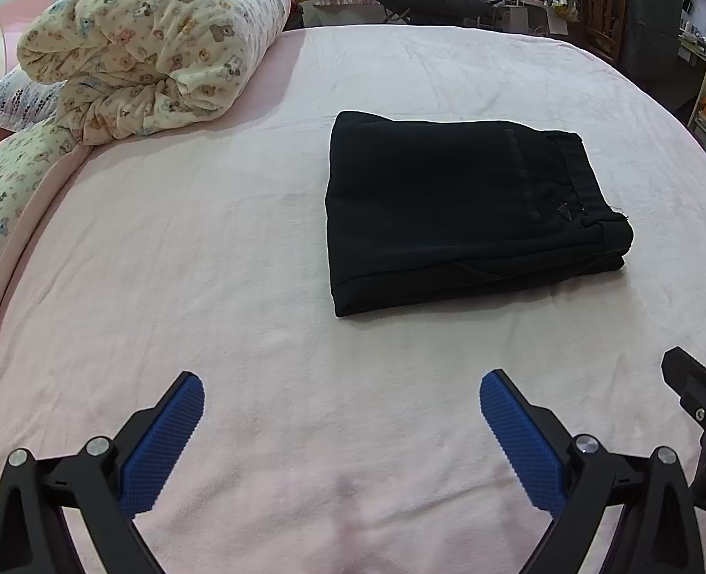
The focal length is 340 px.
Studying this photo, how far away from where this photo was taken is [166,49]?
380 mm

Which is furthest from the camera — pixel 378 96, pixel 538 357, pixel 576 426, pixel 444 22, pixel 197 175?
pixel 444 22

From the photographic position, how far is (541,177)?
1.009ft

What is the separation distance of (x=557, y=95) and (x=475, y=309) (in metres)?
0.598

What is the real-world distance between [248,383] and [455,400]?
15.8cm

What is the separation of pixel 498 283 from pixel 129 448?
27.9 cm

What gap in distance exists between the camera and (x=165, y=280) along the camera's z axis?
309 mm

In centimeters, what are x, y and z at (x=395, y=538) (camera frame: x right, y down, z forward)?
(2.9, 16.3, 17.3)

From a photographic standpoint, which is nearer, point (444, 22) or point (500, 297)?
point (500, 297)

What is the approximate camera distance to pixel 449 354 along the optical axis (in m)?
0.253

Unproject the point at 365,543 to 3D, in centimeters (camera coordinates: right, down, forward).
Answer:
(1.0, 16.6, 17.2)

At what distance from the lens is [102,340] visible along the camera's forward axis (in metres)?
0.269

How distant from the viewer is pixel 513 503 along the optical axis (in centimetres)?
17.9

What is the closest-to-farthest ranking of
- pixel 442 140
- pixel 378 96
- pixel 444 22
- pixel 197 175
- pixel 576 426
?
pixel 576 426 < pixel 442 140 < pixel 197 175 < pixel 378 96 < pixel 444 22

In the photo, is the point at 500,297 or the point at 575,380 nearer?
the point at 575,380

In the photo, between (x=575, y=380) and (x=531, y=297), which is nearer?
(x=575, y=380)

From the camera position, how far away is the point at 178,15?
34.5cm

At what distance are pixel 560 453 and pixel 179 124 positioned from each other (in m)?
0.623

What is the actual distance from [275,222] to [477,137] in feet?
0.785

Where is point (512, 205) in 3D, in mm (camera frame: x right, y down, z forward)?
(156, -78, 295)

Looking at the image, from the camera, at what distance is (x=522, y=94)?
0.527m

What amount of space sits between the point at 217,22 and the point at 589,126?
26.61 inches

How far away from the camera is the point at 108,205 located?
0.393m
